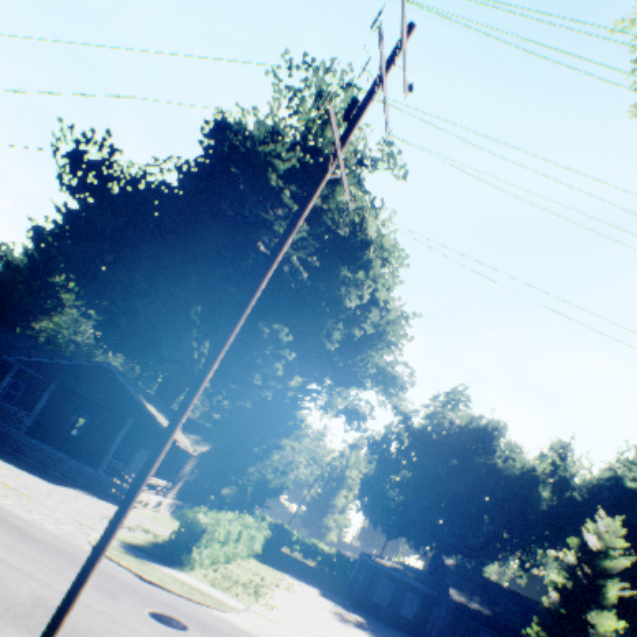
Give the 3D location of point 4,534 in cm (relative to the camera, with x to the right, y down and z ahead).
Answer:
(-807, 565, 1379)

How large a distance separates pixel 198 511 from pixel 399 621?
2055 centimetres

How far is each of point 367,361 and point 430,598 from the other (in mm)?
24401

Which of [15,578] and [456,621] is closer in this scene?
[15,578]

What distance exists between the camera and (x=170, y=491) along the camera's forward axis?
33995 mm

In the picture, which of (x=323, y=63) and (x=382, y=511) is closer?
(x=323, y=63)

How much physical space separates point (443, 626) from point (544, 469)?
26391 mm

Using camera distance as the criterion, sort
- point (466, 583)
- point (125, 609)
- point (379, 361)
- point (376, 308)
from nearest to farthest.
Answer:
1. point (125, 609)
2. point (466, 583)
3. point (376, 308)
4. point (379, 361)

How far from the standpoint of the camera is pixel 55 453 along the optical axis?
29.9 m

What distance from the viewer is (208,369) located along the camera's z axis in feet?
24.8

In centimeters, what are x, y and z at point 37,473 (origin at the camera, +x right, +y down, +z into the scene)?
(-1382, 783, 2672)

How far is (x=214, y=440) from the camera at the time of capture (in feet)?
124

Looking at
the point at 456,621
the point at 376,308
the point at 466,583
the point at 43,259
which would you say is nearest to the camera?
the point at 456,621

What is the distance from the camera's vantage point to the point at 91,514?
2242cm

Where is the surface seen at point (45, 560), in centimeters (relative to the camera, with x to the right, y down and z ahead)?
(-677, 609, 1311)

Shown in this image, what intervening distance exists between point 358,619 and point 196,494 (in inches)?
659

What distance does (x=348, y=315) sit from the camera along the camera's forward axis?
155 ft

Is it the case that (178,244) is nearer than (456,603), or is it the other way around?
(456,603)

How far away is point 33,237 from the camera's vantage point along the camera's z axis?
2185 inches

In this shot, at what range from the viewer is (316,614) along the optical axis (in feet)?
77.7

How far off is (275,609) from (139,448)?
715 inches

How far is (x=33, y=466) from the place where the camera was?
2843 centimetres

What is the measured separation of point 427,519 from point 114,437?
35.4 meters
